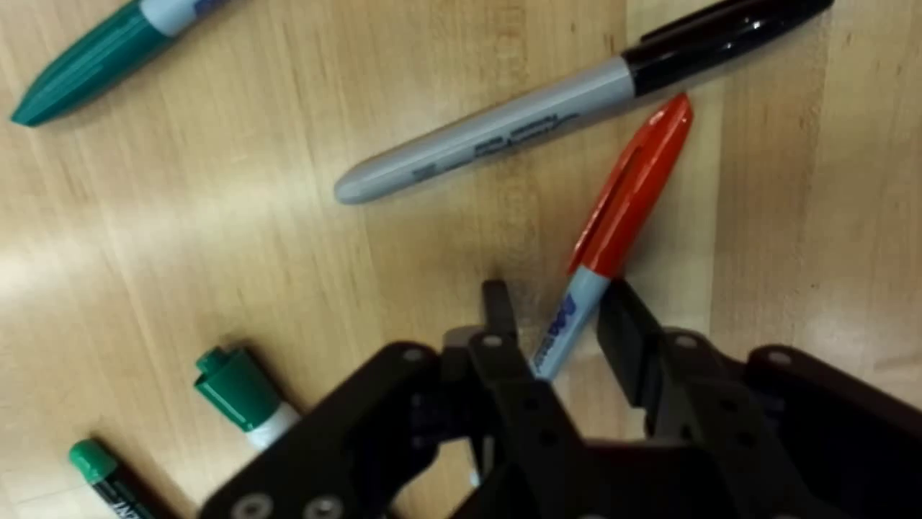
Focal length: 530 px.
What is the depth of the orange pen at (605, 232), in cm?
15.5
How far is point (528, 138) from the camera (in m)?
0.14
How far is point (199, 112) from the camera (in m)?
0.15
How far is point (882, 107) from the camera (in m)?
0.14
